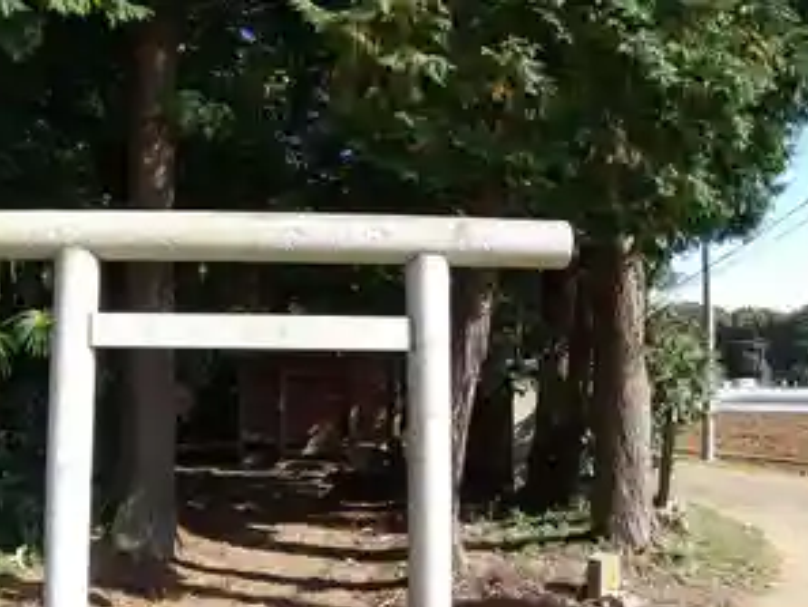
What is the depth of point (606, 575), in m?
10.430
